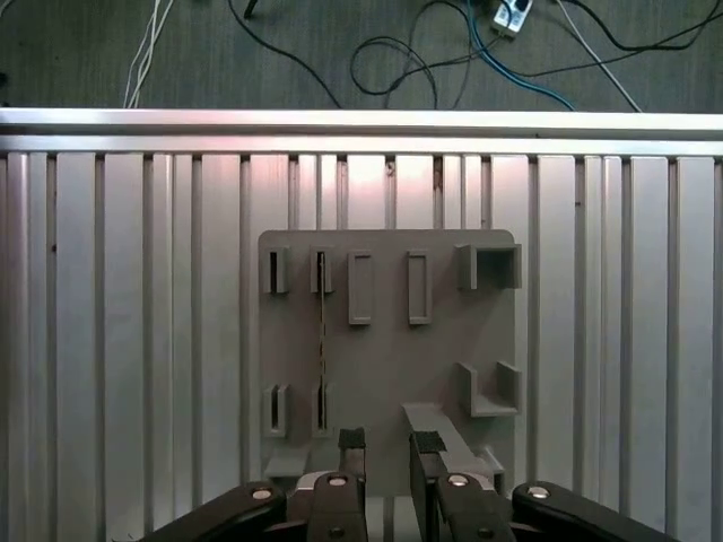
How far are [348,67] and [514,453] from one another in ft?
3.651

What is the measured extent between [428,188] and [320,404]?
7.66 inches

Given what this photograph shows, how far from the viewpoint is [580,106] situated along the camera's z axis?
4.020 ft

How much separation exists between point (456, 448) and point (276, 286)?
17.5 cm

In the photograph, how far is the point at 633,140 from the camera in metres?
0.372

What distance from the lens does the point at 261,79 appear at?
1.200 m

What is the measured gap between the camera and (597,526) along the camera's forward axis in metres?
0.095

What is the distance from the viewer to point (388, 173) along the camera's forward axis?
1.236 feet

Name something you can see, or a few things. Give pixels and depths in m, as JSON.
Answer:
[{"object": "grey fixture plate", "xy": [383, 363], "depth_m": 0.362}]

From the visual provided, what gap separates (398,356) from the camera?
0.362 m

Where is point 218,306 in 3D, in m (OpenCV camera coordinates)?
(-0.116, 0.024, 0.367)

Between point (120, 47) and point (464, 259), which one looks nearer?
point (464, 259)

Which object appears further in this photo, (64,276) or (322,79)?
(322,79)

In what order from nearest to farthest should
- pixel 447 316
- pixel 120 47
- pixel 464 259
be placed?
pixel 464 259 → pixel 447 316 → pixel 120 47

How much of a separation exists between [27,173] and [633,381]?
53.3 centimetres

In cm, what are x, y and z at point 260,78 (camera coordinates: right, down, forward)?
(-26.7, -53.7, 120.0)

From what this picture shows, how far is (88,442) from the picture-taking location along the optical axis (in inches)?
14.36

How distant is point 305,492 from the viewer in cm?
11.6
